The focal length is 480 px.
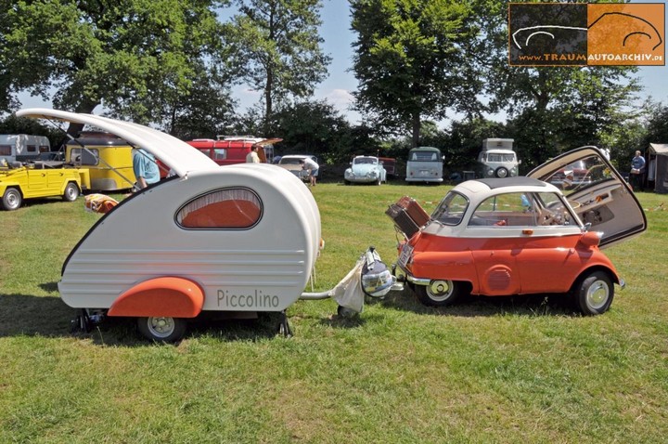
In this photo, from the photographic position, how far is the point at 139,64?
2412 centimetres

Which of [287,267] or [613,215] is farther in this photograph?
[613,215]

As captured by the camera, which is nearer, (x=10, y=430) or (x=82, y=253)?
(x=10, y=430)

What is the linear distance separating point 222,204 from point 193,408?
1900mm

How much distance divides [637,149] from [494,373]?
28200 millimetres

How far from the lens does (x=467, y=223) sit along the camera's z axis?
589cm

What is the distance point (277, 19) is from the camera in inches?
1358

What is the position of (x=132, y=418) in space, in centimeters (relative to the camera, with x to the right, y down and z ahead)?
(-152, 148, 365)

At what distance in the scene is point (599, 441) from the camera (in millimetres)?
3402

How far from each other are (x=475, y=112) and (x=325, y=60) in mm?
11472

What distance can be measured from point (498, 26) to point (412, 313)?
1137 inches

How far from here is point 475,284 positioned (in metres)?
5.78

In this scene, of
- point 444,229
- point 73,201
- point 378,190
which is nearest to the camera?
point 444,229

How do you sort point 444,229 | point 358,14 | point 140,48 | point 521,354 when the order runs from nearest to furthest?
1. point 521,354
2. point 444,229
3. point 140,48
4. point 358,14

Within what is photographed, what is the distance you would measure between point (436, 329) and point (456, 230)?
126cm

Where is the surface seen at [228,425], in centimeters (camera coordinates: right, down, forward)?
(-77, 150, 356)

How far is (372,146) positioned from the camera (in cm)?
3262

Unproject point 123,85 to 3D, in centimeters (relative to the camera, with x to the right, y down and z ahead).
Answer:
(-1037, -670, 2389)

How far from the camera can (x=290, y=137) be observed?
3309cm

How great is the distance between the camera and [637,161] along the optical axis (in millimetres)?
22703

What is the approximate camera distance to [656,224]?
1336 cm

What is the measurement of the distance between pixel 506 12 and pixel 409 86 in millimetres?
7052
